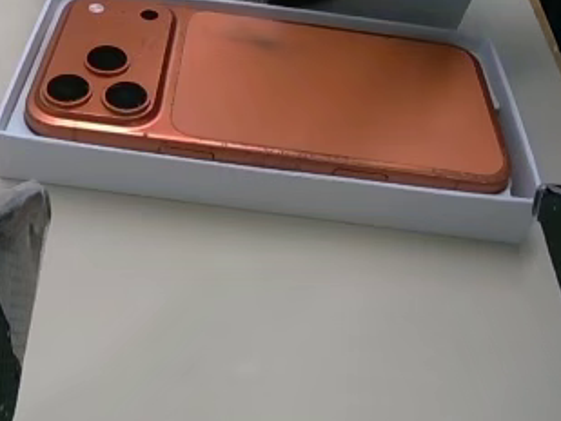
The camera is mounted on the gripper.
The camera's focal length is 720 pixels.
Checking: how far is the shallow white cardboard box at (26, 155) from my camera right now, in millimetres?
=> 221
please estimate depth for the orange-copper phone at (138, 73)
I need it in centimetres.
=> 24.3
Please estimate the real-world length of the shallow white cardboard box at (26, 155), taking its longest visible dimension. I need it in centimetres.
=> 17.5
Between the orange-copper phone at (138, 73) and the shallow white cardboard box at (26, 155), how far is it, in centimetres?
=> 4.8
